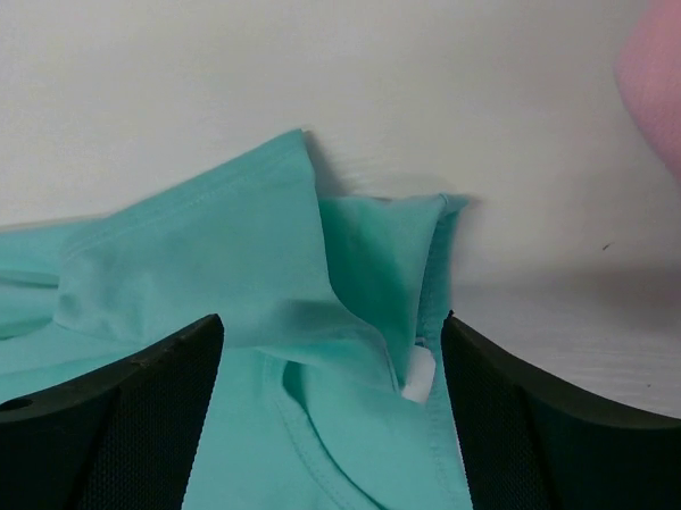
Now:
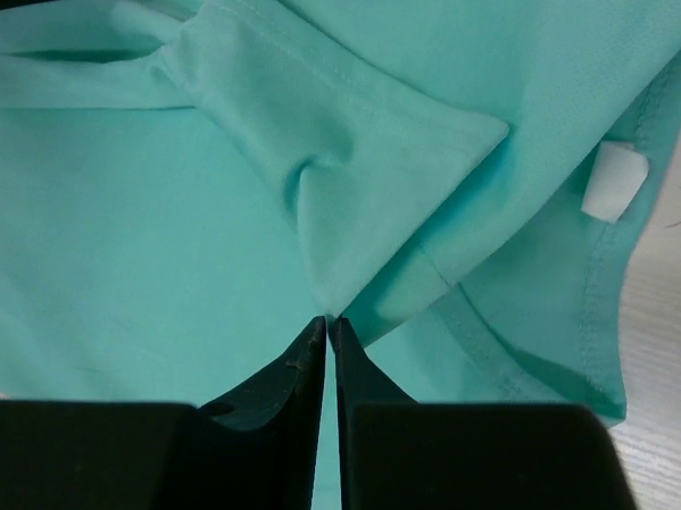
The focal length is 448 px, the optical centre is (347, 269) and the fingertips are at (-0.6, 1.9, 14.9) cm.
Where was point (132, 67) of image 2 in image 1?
[30, 338]
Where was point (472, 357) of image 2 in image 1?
out of view
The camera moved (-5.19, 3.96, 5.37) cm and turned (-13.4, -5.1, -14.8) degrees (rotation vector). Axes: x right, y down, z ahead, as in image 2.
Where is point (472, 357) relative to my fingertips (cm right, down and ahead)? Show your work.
In image 1: out of view, so can't triangulate
Estimated depth: about 19.6 cm
Right of the camera = (x - centre x) * depth / focal length = (472 - 347) * 19.6 / 448 = 5.5 cm
Down from the camera = (y - centre y) * depth / focal length = (357 - 269) * 19.6 / 448 = 3.9 cm
From the fingertips = (right, down, depth) - fingertips = (5.5, 3.9, 19.6) - (-0.6, 1.9, 14.9) = (6.1, 2.0, 4.7) cm
Between the fingers? no
